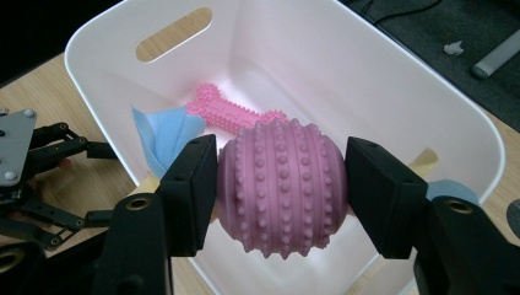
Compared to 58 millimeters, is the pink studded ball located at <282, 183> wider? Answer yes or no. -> no
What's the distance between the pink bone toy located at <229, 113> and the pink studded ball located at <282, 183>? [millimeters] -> 210 millimeters
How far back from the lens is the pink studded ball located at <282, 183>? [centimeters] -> 9.0 centimeters
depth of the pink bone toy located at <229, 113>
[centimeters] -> 29.1 centimeters
